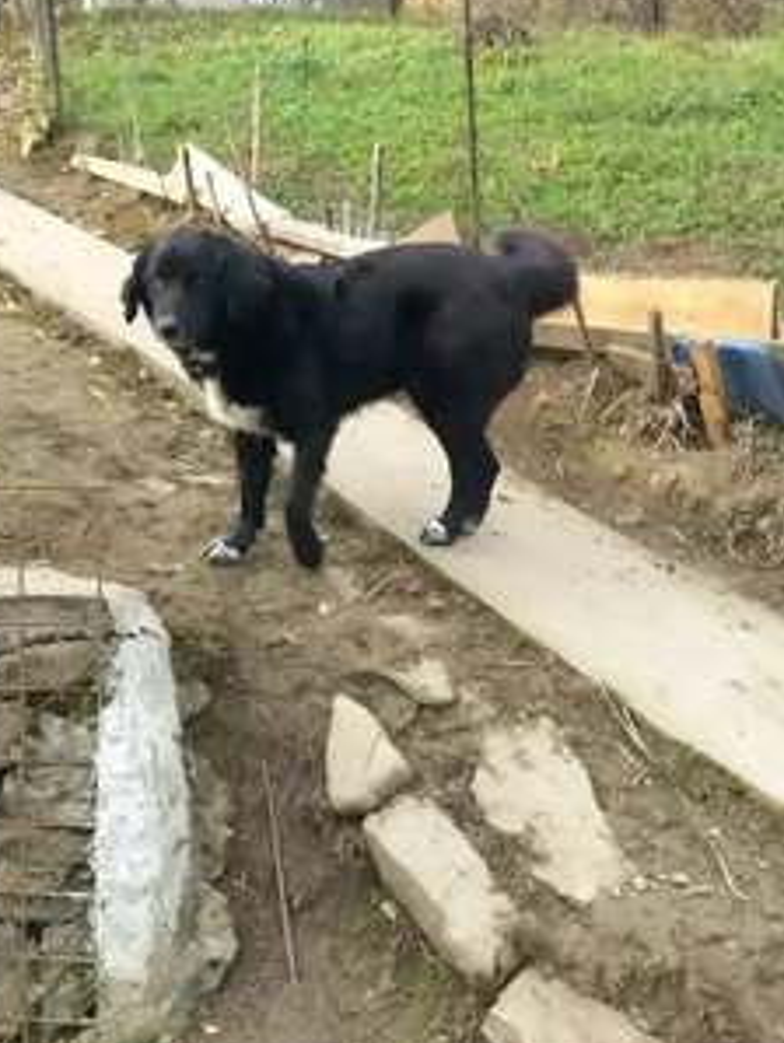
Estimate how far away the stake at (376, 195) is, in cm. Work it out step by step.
Edge pixels: (379, 141), (373, 238)
True size ≈ 36.1 cm
Size in the image = √((379 - 373)² + (238 - 141)²) = 97 px
Focal length ≈ 1090 px
Distance = focal length × true size / size in the image = 1090 × 36.1 / 97 = 405.7 cm
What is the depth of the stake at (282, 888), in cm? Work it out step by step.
Edge pixels: (265, 764), (294, 987)
True size ≈ 35.9 cm
Size in the image = √((294 - 265)² + (987 - 764)²) = 225 px
Distance = focal length × true size / size in the image = 1090 × 35.9 / 225 = 173.9 cm
